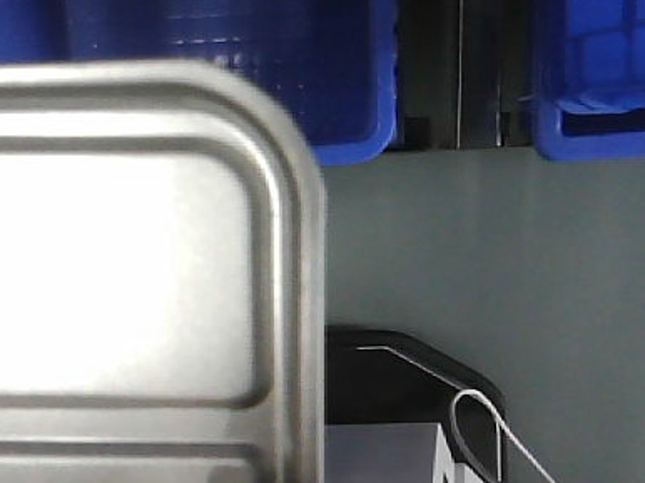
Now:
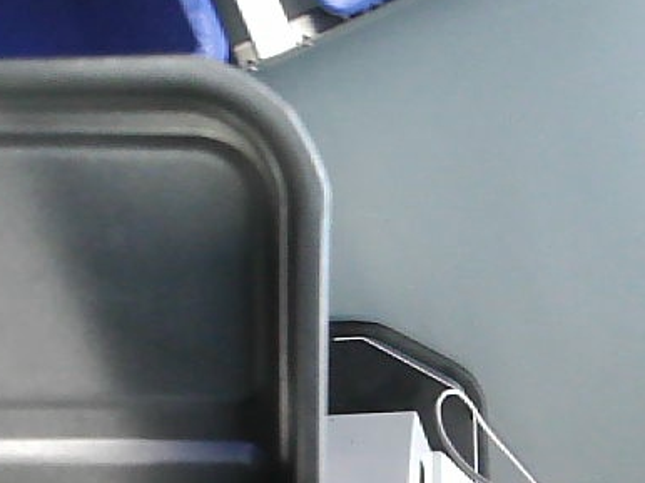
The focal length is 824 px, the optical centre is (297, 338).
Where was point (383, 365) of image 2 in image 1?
[407, 374]
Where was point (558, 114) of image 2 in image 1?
hidden
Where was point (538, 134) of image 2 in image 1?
hidden
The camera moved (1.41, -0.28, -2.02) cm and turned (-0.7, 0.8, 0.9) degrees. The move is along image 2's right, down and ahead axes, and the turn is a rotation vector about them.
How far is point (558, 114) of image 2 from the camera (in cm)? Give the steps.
In image 1: hidden, so can't triangulate
Depth ≈ 91.3 cm
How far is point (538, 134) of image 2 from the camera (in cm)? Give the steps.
In image 1: hidden, so can't triangulate
Depth ≈ 92.1 cm
